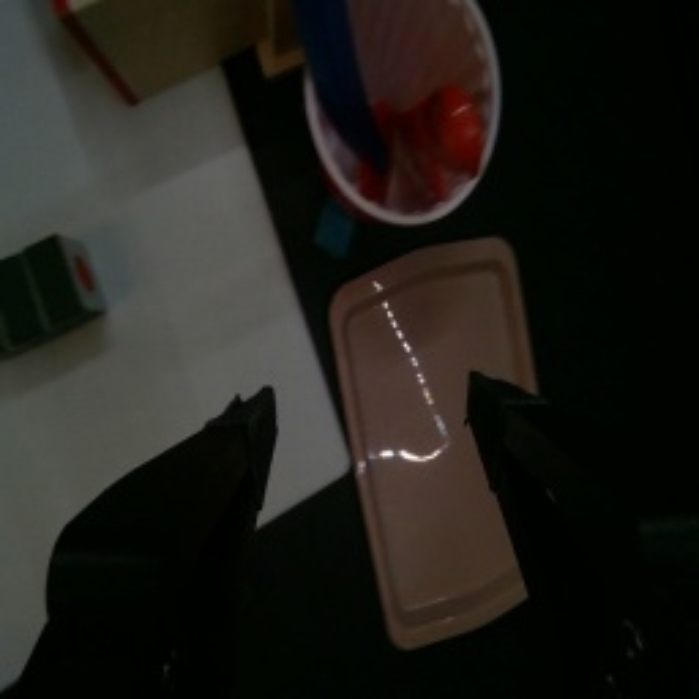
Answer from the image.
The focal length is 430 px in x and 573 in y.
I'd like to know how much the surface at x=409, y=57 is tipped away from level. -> 78 degrees.
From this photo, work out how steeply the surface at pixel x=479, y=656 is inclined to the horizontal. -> 0 degrees.
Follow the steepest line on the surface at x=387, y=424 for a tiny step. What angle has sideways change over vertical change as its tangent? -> 90 degrees.
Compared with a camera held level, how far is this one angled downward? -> 80 degrees.
